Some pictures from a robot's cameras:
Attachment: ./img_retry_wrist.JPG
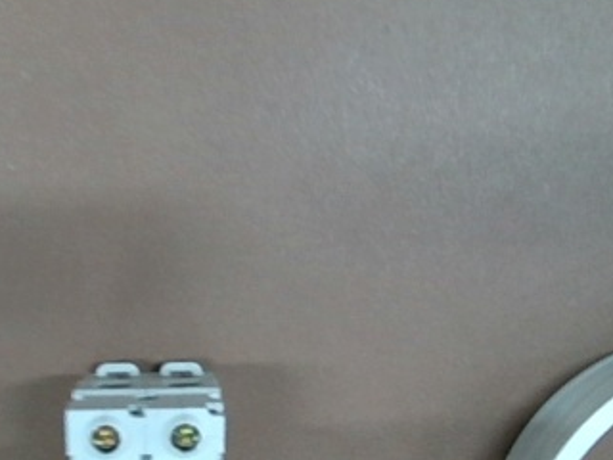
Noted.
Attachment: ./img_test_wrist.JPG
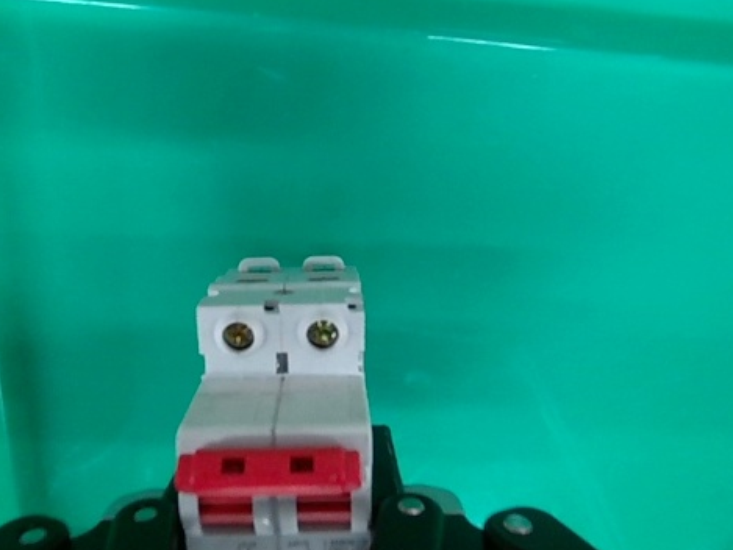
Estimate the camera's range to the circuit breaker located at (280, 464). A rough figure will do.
11 cm

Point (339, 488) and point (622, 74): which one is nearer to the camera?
point (339, 488)

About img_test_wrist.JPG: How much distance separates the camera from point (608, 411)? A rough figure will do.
21 cm

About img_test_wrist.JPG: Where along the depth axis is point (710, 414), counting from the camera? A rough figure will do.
21 cm

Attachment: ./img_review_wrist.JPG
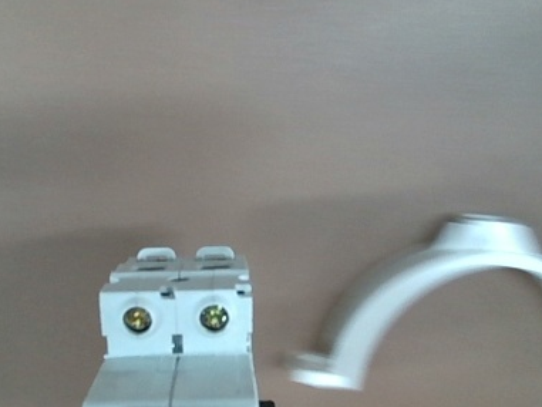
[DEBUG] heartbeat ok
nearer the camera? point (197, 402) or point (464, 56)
point (197, 402)

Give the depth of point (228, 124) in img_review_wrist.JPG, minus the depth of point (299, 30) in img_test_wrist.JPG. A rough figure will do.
6 cm

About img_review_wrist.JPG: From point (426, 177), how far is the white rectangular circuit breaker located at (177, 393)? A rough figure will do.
16 cm

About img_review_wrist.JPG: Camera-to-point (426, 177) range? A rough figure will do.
24 cm

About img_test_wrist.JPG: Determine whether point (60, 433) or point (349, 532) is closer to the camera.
point (349, 532)

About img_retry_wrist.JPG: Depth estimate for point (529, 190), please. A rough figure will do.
21 cm

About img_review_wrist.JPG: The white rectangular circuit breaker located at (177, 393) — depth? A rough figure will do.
11 cm

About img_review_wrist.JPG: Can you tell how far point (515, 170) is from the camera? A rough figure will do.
24 cm

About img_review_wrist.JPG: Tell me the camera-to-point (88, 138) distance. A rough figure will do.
22 cm

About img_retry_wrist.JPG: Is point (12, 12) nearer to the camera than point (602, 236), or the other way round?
point (12, 12)

